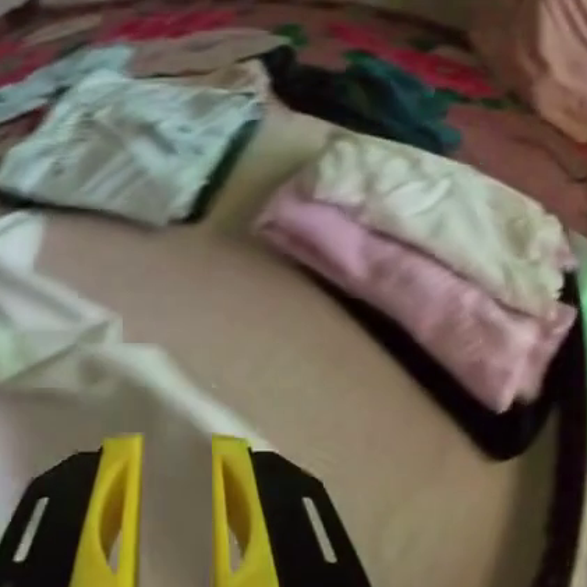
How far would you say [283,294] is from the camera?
0.444 m

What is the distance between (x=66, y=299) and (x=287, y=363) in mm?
254

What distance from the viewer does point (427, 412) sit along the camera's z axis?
1.239 feet

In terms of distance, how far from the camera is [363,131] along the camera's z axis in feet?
2.468

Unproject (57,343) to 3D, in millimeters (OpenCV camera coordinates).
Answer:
(-240, 39, 357)

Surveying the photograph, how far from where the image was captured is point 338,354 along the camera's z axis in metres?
0.403

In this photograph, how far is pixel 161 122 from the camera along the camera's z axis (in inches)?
21.27

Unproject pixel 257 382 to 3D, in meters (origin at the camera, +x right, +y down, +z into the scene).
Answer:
(-0.033, 0.083, 0.367)

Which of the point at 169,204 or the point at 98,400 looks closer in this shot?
the point at 98,400

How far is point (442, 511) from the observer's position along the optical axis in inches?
12.45

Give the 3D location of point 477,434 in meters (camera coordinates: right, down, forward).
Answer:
(0.190, 0.121, 0.367)

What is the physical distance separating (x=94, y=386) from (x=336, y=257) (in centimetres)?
27.6

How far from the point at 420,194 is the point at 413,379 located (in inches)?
8.28

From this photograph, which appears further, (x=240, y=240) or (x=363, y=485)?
(x=240, y=240)

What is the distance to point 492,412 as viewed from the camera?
361mm

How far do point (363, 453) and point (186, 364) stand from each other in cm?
18.8

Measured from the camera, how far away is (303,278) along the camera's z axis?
464 mm

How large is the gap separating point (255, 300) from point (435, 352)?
0.193 metres

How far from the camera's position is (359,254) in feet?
1.404

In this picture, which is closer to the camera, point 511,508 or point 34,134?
point 511,508

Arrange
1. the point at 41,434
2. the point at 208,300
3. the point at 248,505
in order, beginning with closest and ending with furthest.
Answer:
1. the point at 248,505
2. the point at 41,434
3. the point at 208,300

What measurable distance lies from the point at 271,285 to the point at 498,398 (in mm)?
259

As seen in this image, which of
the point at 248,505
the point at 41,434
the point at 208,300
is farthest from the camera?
the point at 208,300
